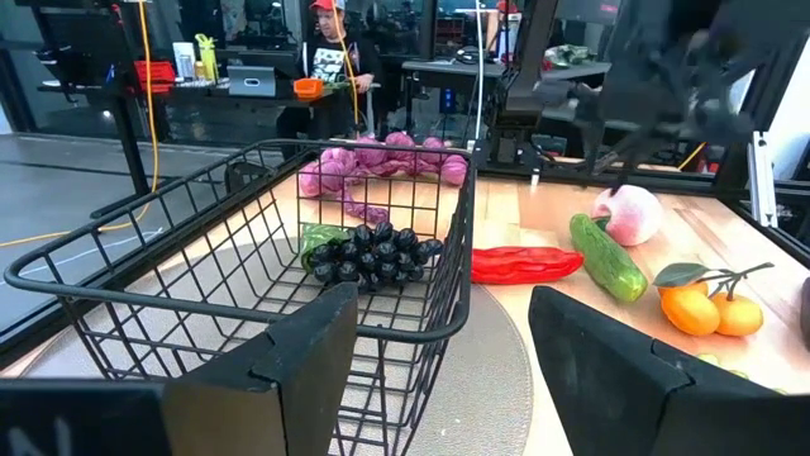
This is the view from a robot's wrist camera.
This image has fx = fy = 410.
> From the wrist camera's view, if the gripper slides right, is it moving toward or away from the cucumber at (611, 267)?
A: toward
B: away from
A: toward
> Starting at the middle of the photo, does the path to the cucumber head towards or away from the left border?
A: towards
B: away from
B: away from
